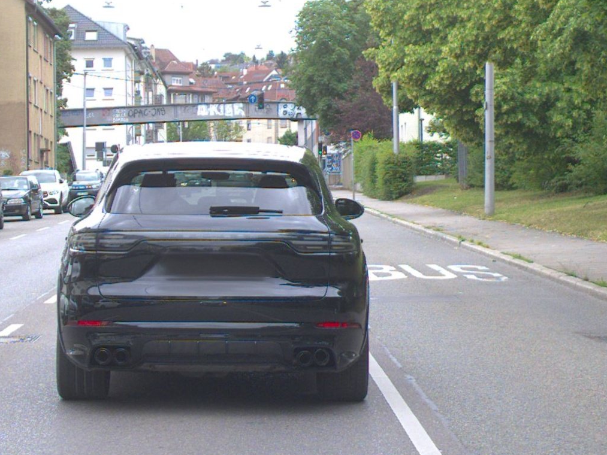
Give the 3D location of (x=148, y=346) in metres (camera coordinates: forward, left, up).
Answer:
(11.91, 0.90, -0.69)

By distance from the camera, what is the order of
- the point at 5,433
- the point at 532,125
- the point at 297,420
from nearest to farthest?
the point at 5,433 → the point at 297,420 → the point at 532,125

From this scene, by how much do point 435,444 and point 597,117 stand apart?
144ft

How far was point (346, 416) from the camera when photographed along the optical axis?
12489 millimetres

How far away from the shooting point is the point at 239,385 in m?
12.4

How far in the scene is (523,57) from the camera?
154ft

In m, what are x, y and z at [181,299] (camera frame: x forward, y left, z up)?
(11.90, 0.71, -0.42)

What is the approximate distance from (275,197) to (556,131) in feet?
151

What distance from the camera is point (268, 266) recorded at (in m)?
11.9

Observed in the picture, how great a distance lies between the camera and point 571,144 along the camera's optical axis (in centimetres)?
5478

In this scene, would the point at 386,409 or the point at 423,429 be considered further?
the point at 386,409

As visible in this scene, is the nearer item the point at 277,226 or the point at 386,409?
the point at 277,226

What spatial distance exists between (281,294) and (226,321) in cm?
38

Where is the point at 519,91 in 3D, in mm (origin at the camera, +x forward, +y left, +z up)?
(54238, -5691, 3557)

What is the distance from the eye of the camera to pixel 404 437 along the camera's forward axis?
11649mm

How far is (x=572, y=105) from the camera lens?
54972 mm

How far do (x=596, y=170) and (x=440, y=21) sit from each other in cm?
825

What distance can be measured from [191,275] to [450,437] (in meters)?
1.77

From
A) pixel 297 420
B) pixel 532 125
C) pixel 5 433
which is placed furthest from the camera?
pixel 532 125

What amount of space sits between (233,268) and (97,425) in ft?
4.00

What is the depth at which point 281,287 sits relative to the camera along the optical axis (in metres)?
11.9

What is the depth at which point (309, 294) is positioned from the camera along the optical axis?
11.8 m
